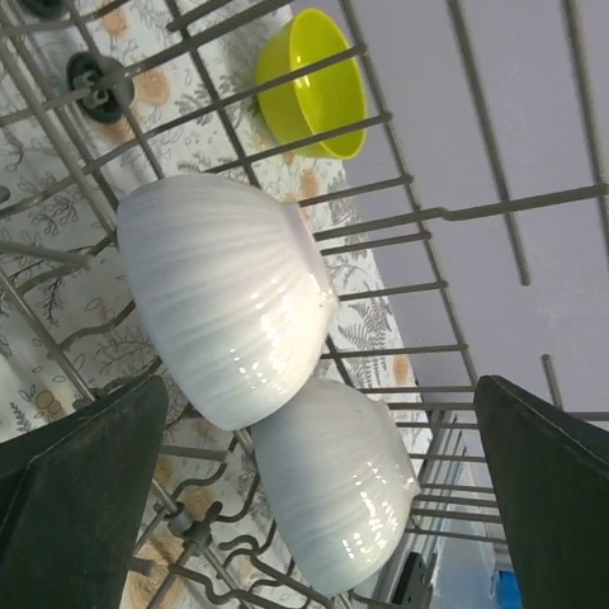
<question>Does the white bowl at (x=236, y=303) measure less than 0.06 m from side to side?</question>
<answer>No.</answer>
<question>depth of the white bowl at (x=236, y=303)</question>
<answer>0.201 m.</answer>
